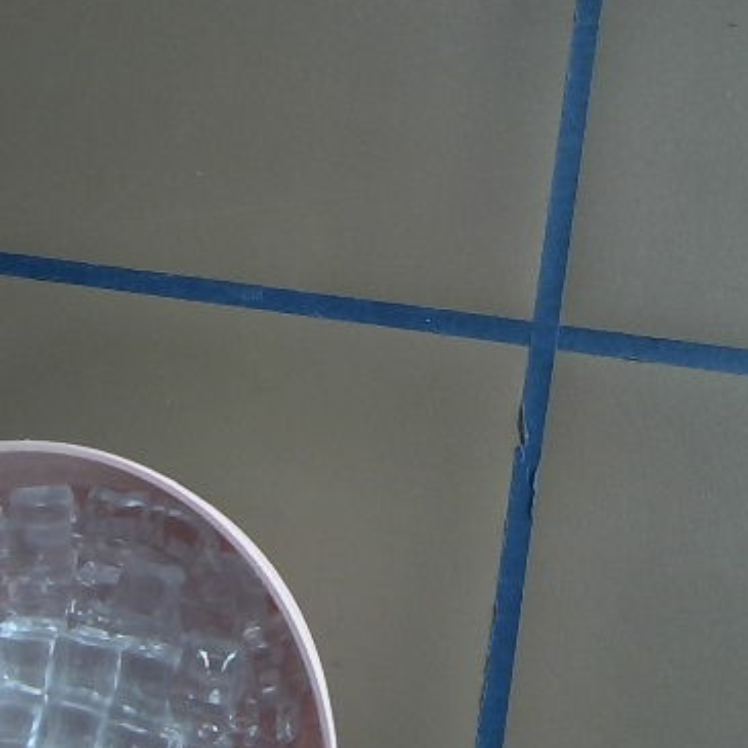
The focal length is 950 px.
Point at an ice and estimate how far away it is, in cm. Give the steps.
Position in the image: (85, 656)
Endpoints: (79, 698), (91, 629)
Size in pixels = sqrt((91 - 79)**2 + (698 - 629)**2) = 70 px
Actual size ~ 2.3 cm
Depth = focal length * actual size / size in pixels = 950 * 2.3 / 70 = 31.2 cm
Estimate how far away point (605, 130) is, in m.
0.386
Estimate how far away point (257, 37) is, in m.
0.411
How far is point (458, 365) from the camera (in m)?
0.383
